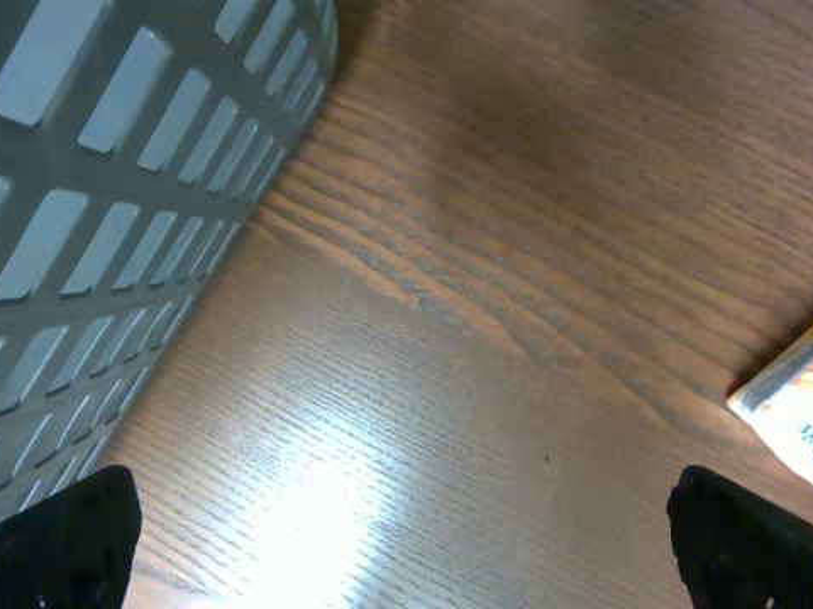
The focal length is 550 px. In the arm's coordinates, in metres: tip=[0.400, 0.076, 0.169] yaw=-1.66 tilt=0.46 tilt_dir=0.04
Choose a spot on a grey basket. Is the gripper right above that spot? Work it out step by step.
Grey basket: at (80, 126)
Where the gripper would land: (418, 372)
Error right in the image ~ -0.061 m
Error up in the image ~ 0.067 m
Image right, in the arm's axes = (cos(yaw), sin(yaw)) = (cos(-1.66), sin(-1.66)) = (-0.089, -0.996)
Image up, in the arm's axes = (-sin(yaw), cos(yaw)) = (0.996, -0.089)
Move = error right * image right + error up * image up = -0.061 * (-0.089, -0.996) + 0.067 * (0.996, -0.089) = (0.072, 0.055) m
Target = tip + move = (0.400, 0.076) + (0.072, 0.055) = (0.472, 0.131) m
Distance to move = sqrt(0.072**2 + 0.055**2) = 0.091 m
Lined up (within 0.02 m)? 0.091 >= 0.02, so no
